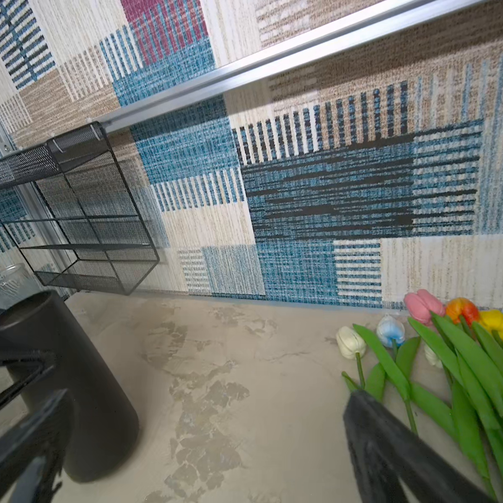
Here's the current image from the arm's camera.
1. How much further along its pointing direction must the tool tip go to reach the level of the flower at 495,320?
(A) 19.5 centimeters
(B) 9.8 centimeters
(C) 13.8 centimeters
A
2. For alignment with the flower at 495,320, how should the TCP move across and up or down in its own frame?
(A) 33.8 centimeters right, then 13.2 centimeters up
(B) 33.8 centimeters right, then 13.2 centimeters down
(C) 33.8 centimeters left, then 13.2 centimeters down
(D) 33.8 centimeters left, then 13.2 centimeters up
B
